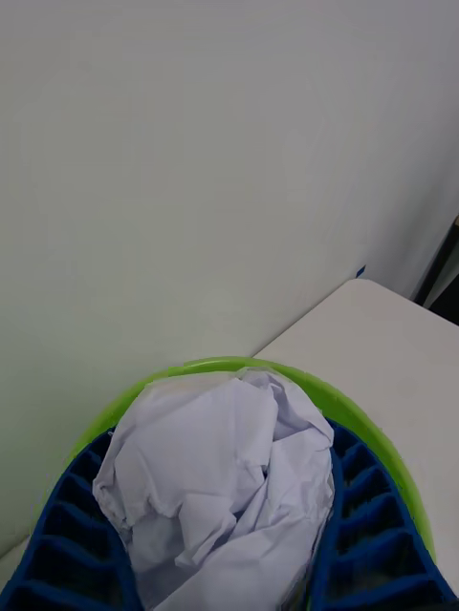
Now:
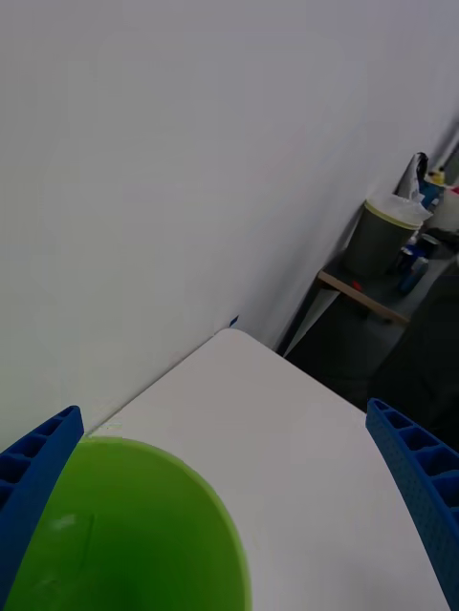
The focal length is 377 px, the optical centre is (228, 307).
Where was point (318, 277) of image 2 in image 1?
[456, 224]
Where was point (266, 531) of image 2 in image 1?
[418, 490]
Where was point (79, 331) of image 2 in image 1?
[205, 268]
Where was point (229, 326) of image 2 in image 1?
[357, 276]
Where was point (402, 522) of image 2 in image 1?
out of view
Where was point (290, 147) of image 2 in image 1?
[425, 42]
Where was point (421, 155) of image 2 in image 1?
out of view
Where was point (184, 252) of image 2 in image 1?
[306, 181]
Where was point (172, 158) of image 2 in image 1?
[290, 58]
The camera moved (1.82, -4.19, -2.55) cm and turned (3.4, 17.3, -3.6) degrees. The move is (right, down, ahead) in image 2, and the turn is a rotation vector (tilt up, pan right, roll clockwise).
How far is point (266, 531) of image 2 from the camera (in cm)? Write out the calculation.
Same point in image 1: (418, 490)
Lens distortion: small
Without the rotation = (418, 490) rotated by (-3.4, -17.3, 3.6) degrees = (283, 507)
Disparity in y = 507 − 531 = -24 px
Pixels from centre = 507 − 307 = 200 px
Depth = (focal length × move down − pixels from centre × move ahead) ÷ disparity = (377 × (-4.19) − 200 × (-2.55)) ÷ (-24) = (-1579.63 − (-510)) ÷ (-24) = -1069.63 ÷ (-24) = 44.6 cm
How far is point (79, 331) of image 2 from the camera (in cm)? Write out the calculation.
Same point in image 1: (205, 268)
Lens distortion: small
Without the rotation = (205, 268) rotated by (-3.4, -17.3, 3.6) degrees = (87, 284)
Disparity in y = 284 − 331 = -47 px
Pixels from centre = 284 − 307 = -23 px
Depth = (focal length × move down − pixels from centre × move ahead) ÷ disparity = (377 × (-4.19) − (-23) × (-2.55)) ÷ (-47) = (-1579.63 − 58.65) ÷ (-47) = -1638.28 ÷ (-47) = 34.9 cm
